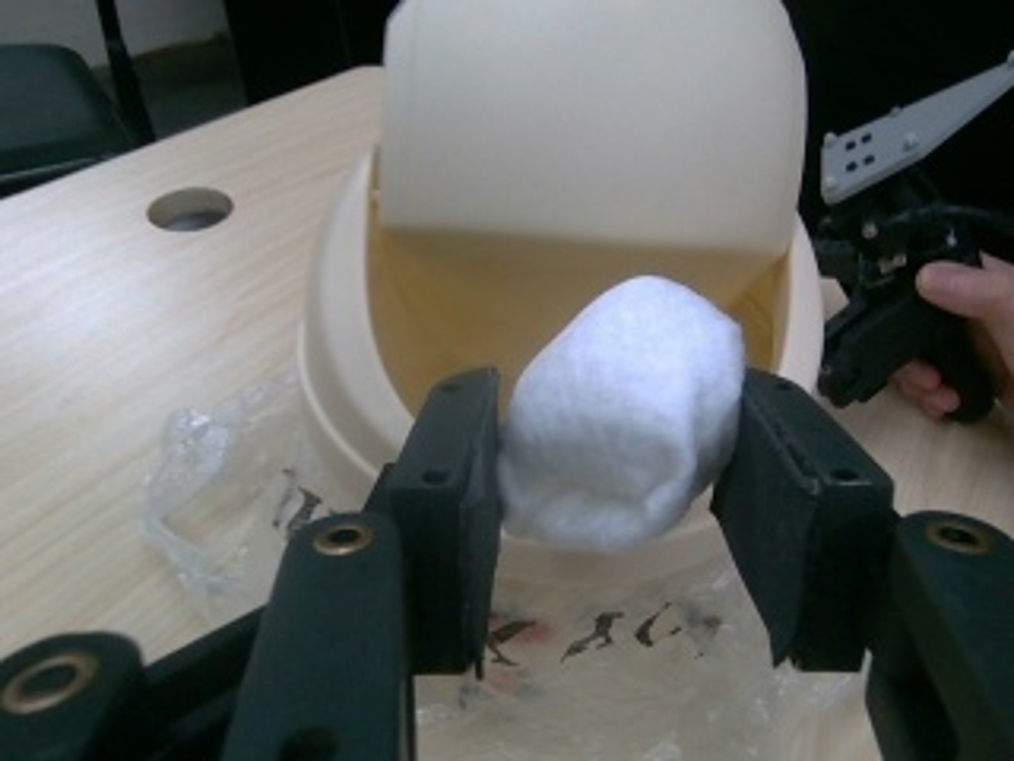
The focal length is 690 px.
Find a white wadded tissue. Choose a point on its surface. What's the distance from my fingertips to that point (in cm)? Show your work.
Where the fingertips would meet: at (603, 426), depth: about 11.4 cm
White wadded tissue: at (625, 397), depth: about 8.8 cm
Ahead = object depth - fingertip depth = 8.8 - 11.4 = -2.6 cm
Right of the fingertips: about 0.1 cm
Down from the fingertips: about -0.5 cm
Total distance = sqrt(ahead^2 + right^2 + down^2) = sqrt((-2.6)^2 + 0.1^2 + (-0.5)^2) = 2.6 cm
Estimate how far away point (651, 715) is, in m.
0.196
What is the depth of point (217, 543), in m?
0.266
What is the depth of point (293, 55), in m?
1.340
